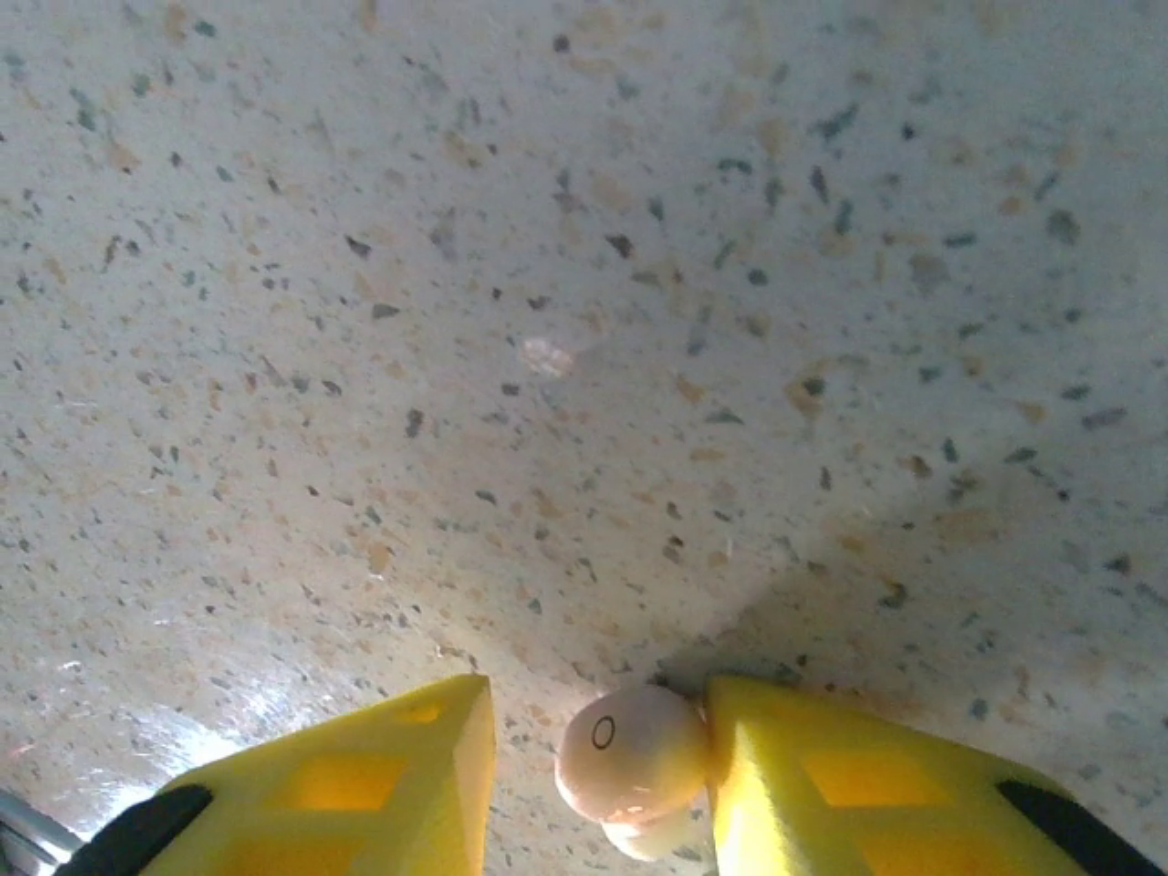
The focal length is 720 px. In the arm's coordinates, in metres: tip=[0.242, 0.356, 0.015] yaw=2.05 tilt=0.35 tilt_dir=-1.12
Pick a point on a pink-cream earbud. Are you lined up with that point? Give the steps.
Pink-cream earbud: at (634, 752)
Where the gripper would land: (597, 710)
Gap right in the picture ~ 0.007 m
Gap up in the picture ~ 0.002 m
Picture right, in the arm's axes = (cos(yaw), sin(yaw)) = (cos(2.05), sin(2.05)) = (-0.461, 0.887)
Picture up, in the arm's axes = (-sin(yaw), cos(yaw)) = (-0.887, -0.461)
Move = gap right * picture right + gap up * picture up = 0.007 * (-0.461, 0.887) + 0.002 * (-0.887, -0.461) = (-0.005, 0.005) m
Goal = tip + move = (0.242, 0.356) + (-0.005, 0.005) = (0.237, 0.361) m
Length of the move = sqrt((-0.005)**2 + 0.005**2) = 0.007 m
Lined up (within 0.02 m)? 0.007 < 0.02, so yes
